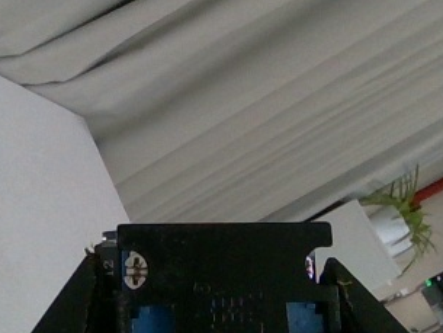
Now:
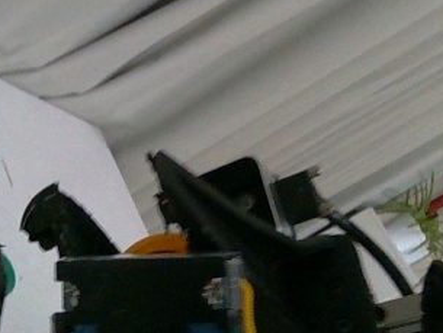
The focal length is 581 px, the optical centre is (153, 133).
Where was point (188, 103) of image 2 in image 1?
[174, 93]
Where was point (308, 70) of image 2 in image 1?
[297, 60]
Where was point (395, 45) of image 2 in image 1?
[385, 37]
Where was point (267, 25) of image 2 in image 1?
[256, 14]
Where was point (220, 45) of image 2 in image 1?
[207, 34]
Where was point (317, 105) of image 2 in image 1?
[305, 96]
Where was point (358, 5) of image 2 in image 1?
out of view
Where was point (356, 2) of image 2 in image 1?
out of view
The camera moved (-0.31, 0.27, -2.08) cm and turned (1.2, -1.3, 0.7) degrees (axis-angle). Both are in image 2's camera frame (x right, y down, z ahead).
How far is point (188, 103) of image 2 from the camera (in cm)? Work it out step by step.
Same point in image 1: (174, 93)
Lens distortion: small
Without the rotation = (174, 93) rotated by (-1.2, 1.3, -0.7) degrees = (187, 105)
Parallax in y = 105 - 103 = 2 px, too small to triangulate
Estimated depth: about 105.4 cm
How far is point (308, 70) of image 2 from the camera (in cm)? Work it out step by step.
Same point in image 1: (297, 60)
Lens distortion: small
Without the rotation = (297, 60) rotated by (-1.2, 1.3, -0.7) degrees = (310, 70)
Parallax in x = 310 - 308 = 2 px, too small to triangulate
Estimated depth: about 102.7 cm
